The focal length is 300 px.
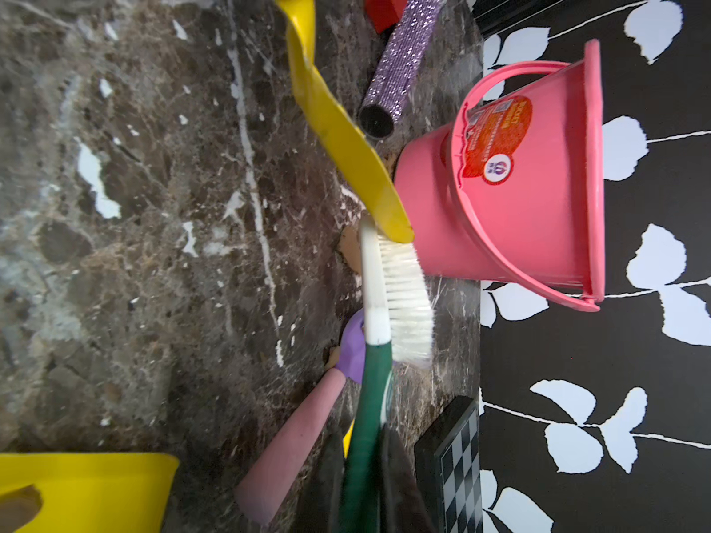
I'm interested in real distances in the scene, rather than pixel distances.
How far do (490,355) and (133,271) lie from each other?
598 mm

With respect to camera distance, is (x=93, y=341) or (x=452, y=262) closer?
(x=93, y=341)

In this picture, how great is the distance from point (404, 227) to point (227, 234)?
11.2 centimetres

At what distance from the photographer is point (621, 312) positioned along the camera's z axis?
47.4cm

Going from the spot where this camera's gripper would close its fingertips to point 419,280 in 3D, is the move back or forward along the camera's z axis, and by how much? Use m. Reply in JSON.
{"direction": "forward", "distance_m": 0.035}

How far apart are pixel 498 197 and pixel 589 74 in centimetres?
9.1

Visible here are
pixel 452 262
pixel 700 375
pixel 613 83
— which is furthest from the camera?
pixel 613 83

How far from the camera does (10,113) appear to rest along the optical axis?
0.118 meters

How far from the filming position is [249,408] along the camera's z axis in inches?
7.54

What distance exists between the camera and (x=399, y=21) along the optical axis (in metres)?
0.307

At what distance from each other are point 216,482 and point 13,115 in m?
0.189

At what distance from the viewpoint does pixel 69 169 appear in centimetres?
13.0

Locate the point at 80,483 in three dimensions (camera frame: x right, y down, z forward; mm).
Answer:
(-113, 84, 121)

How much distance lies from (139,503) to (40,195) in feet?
0.432

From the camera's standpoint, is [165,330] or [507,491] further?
[507,491]

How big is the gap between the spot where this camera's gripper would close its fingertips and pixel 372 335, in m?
0.033

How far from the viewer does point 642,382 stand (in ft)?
1.478

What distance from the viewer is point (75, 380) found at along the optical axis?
128 mm

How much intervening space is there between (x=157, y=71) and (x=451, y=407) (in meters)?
0.462

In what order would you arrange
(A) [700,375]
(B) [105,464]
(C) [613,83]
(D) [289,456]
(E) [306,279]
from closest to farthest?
(B) [105,464] → (D) [289,456] → (E) [306,279] → (A) [700,375] → (C) [613,83]

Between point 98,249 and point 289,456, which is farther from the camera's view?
point 289,456

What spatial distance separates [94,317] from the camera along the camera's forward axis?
0.134m

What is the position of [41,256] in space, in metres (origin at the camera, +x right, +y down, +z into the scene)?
(-0.128, -0.004, 0.123)

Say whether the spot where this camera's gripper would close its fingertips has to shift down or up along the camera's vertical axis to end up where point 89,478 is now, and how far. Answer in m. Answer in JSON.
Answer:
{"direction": "down", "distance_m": 0.030}

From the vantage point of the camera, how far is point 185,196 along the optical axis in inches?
6.55

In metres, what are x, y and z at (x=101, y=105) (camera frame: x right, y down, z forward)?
(-0.117, -0.069, 0.140)

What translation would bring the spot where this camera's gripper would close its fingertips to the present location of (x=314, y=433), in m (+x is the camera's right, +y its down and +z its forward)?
(-0.028, 0.051, 0.103)
